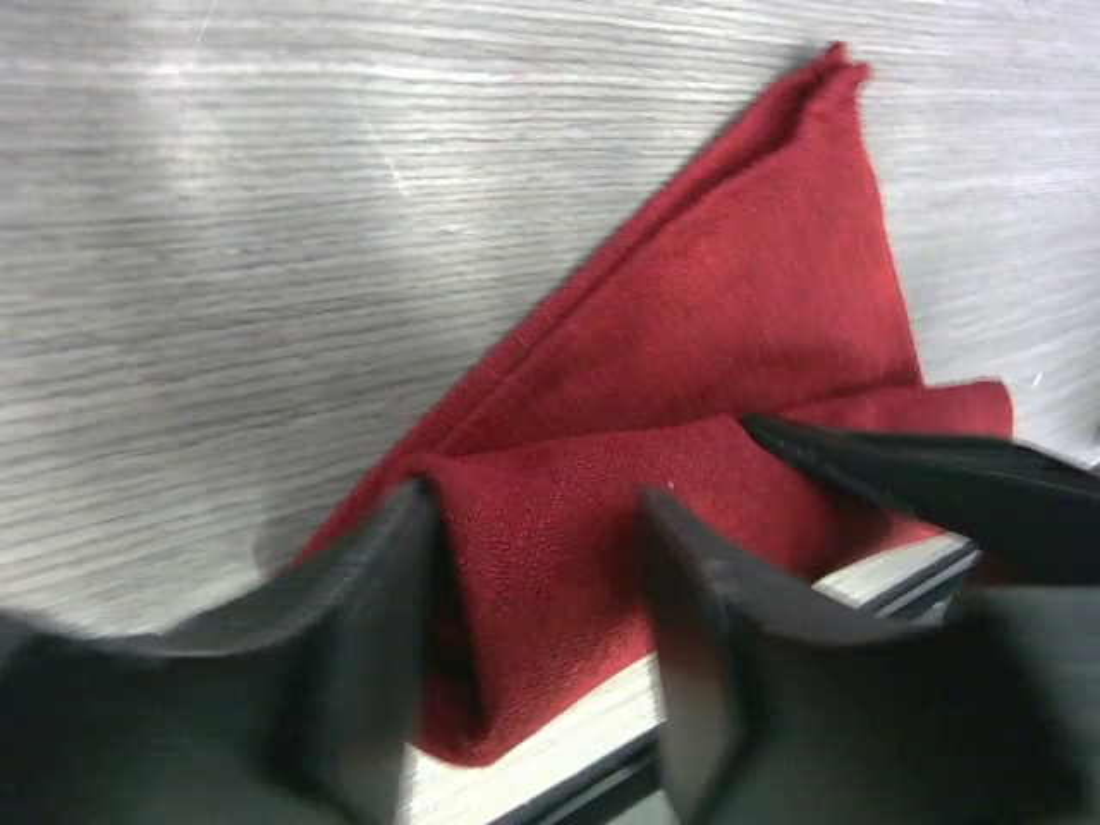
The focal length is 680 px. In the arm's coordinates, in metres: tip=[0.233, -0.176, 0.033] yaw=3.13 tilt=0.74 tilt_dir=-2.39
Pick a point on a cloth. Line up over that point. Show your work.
Cloth: pixel (743, 296)
Spot straight below the gripper: (536, 498)
Gap right in the image ≈ 0.083 m
Gap up in the image ≈ 0.031 m
Image right, in the arm's axes = (cos(yaw), sin(yaw)) = (cos(3.13), sin(3.13)) = (-1.000, 0.012)
Image up, in the arm's axes = (-sin(yaw), cos(yaw)) = (-0.012, -1.000)
Move = gap right × image right + gap up × image up = 0.083 × (-1.000, 0.012) + 0.031 × (-0.012, -1.000) = (-0.083, -0.030) m
New position = tip + move = (0.233, -0.176) + (-0.083, -0.030) = (0.150, -0.206) m
Distance to move = √((-0.083)² + (-0.030)²) = 0.088 m
Already lined up (within 0.02 m)? 0.088 ≥ 0.02, so no
